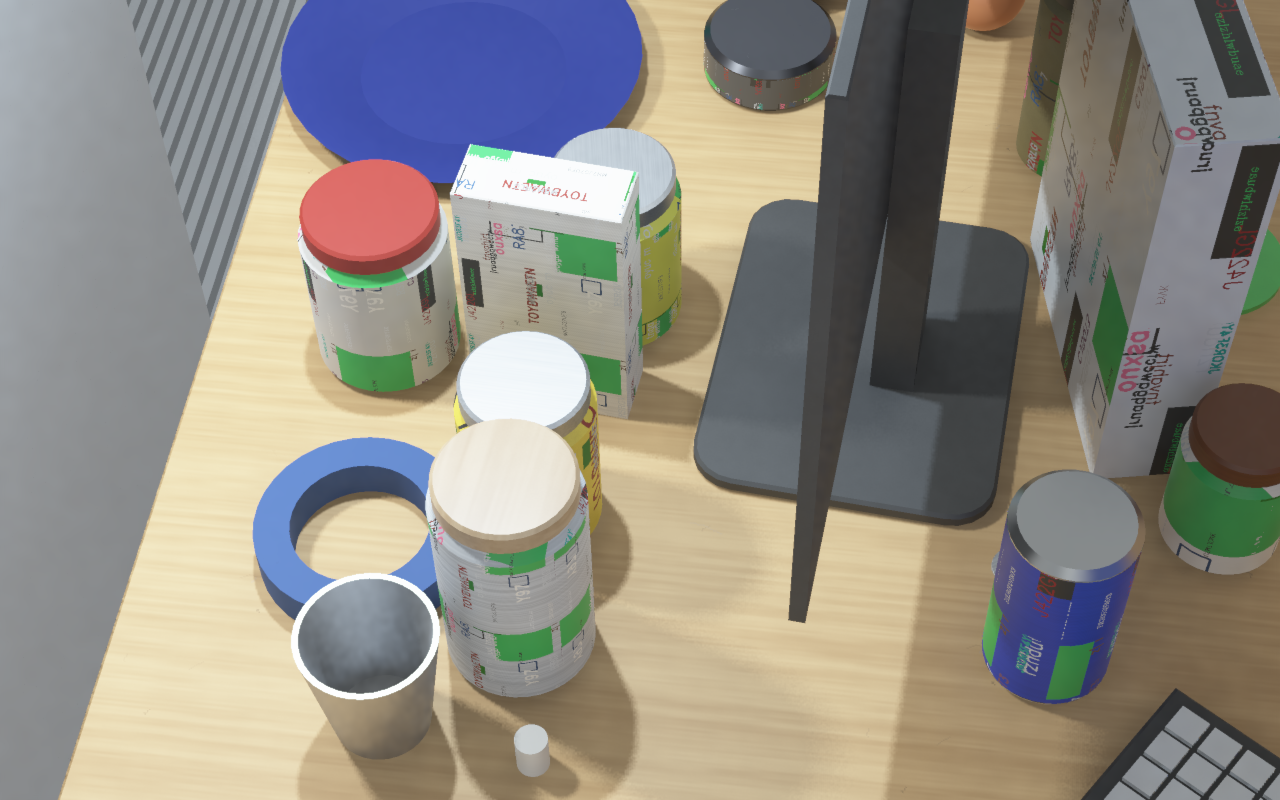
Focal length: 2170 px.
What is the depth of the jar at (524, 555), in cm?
105.0
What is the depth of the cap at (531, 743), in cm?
114.9
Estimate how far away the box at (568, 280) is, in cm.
117.6
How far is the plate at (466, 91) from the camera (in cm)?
138.2
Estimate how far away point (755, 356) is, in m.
1.254
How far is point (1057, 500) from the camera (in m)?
1.050
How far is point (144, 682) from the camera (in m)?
1.136
